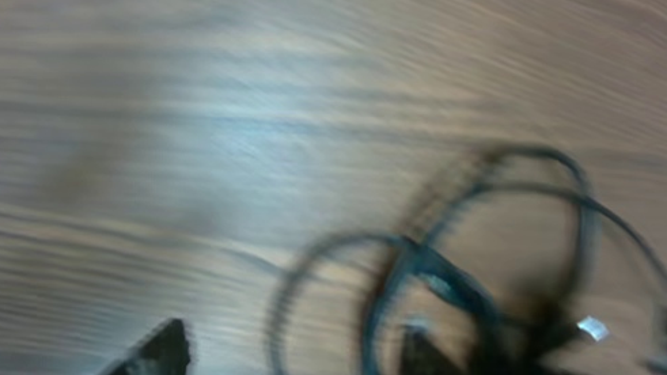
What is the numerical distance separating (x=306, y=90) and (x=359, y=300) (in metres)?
0.132

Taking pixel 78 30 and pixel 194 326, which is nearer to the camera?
pixel 78 30

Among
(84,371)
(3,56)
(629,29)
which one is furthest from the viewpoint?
(629,29)

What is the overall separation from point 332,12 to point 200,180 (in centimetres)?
12.1

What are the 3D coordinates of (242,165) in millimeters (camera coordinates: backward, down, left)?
(-242, -12, 51)

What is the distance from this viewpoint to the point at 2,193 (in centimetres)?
19.8

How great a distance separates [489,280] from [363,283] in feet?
0.319

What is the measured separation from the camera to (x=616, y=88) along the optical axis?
34.3 centimetres

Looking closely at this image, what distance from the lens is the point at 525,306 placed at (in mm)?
329

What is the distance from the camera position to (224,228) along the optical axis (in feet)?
0.790

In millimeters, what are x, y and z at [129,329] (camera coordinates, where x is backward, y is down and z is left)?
(-226, 76, 108)

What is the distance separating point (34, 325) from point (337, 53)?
0.711ft

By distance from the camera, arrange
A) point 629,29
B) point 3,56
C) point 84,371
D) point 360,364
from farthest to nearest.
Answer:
point 629,29, point 360,364, point 84,371, point 3,56

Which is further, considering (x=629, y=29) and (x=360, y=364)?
(x=629, y=29)

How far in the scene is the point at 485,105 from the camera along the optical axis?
300 millimetres

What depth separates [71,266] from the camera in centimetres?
21.2

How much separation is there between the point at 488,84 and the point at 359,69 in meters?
0.094

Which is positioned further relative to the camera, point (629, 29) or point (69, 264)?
point (629, 29)

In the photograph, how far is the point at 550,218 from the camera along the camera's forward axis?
0.330m

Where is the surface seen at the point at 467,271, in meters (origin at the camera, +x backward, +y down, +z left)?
(-0.306, 0.057, -0.090)

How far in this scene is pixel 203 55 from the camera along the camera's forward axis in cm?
22.8

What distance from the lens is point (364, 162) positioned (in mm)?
270

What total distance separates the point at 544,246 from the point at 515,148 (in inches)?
3.02
